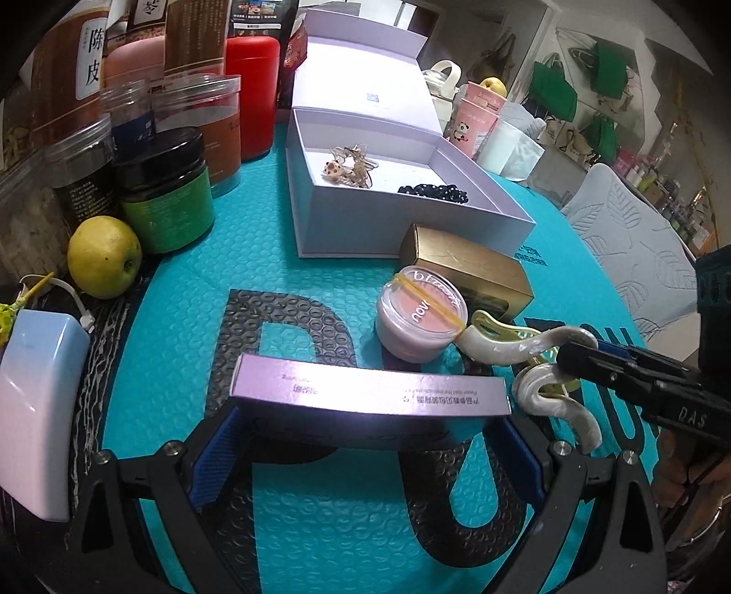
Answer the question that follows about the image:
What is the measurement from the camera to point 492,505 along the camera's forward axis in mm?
116

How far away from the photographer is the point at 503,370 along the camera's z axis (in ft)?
0.597

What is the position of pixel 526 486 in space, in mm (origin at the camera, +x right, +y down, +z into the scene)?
(48, 53, 61)

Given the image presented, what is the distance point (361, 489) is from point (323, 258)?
15.4 cm

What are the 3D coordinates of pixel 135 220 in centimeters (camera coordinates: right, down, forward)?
(-15.3, -6.0, 13.4)

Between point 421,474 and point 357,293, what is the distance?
121 mm

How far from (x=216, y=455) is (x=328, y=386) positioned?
44mm

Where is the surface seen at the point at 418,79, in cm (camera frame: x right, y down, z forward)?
(9.4, -39.7, 35.6)

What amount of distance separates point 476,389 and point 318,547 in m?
0.096

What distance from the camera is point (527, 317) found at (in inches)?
9.00

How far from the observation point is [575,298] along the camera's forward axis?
28.5 centimetres

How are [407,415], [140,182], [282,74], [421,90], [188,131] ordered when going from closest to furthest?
[407,415] → [140,182] → [188,131] → [282,74] → [421,90]

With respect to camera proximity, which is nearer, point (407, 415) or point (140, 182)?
point (407, 415)

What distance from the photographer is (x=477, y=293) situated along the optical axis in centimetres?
18.7

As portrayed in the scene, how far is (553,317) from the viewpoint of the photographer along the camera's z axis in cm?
24.3

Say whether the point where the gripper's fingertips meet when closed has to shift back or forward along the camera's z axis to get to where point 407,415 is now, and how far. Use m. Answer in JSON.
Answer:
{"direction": "back", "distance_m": 0.055}

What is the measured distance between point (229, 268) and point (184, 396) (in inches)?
3.65

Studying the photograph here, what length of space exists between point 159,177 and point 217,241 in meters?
0.071

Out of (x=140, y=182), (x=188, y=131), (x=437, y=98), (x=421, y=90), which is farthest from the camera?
(x=437, y=98)

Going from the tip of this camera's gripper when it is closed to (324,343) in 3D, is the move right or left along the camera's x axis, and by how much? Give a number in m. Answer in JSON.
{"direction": "left", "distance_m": 0.023}

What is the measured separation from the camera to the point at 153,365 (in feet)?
0.393

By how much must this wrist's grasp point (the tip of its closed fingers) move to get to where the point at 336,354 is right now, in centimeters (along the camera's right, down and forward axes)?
(-1.6, -0.9, 2.7)

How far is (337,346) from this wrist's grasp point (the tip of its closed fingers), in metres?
0.036

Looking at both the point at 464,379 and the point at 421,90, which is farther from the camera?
the point at 421,90

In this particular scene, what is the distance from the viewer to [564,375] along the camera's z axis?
0.441 feet

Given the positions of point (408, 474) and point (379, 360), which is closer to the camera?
point (408, 474)

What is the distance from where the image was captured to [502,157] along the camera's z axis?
1.551 ft
